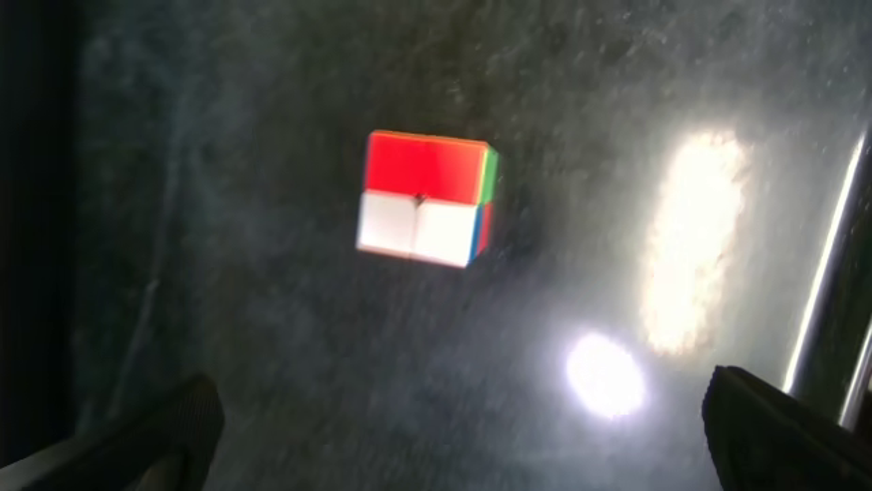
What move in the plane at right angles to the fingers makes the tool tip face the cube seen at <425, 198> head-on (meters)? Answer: left: 0.006 and up: 0.002
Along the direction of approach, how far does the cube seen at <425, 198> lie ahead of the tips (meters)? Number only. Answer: 0.106
